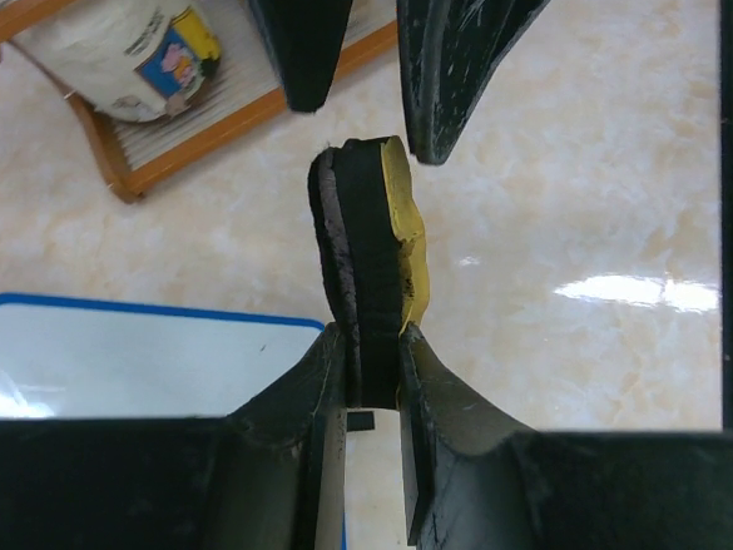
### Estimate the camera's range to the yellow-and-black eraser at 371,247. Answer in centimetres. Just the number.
12

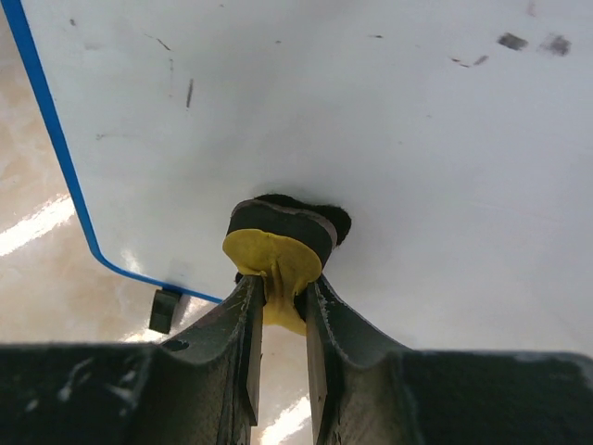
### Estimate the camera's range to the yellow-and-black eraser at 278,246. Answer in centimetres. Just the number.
12

